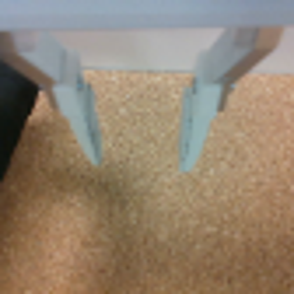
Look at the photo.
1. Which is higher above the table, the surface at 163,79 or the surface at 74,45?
surface at 74,45
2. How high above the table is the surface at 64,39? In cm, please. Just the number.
3.1
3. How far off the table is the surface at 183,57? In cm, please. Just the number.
1.6
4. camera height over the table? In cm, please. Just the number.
27.7
